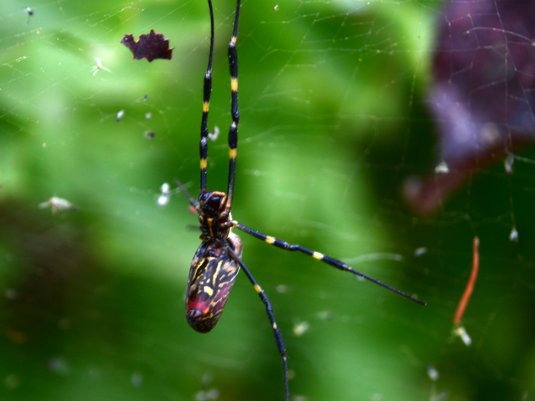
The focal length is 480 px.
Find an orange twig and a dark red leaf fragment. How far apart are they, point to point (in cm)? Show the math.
Orange twig: at (468, 285), depth ≈ 8.3 cm
Dark red leaf fragment: at (148, 46), depth ≈ 6.5 cm
Gap in the image plane ≈ 6.4 cm
Depth gap = 8.3 − 6.5 = 1.8 cm
Total distance = √(gap in the image plane² + depth gap²) = √(6.4² + 1.8²) = 6.6 cm
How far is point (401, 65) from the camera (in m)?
0.074
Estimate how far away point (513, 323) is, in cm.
8.3
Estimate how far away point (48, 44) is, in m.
0.066
